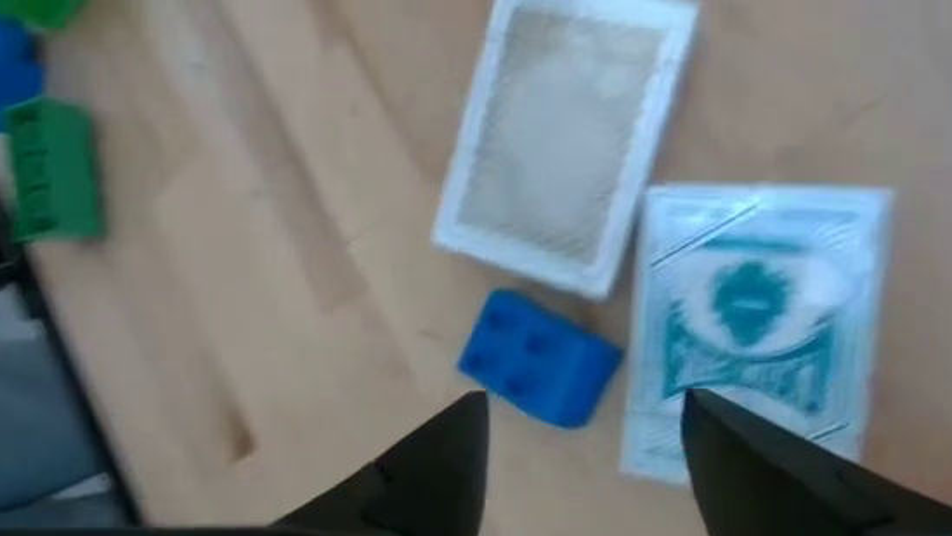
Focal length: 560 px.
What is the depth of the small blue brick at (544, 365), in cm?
18.8
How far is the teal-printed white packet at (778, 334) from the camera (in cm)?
15.2
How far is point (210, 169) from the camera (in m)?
0.256
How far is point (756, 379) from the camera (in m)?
0.161
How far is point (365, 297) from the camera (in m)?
0.230
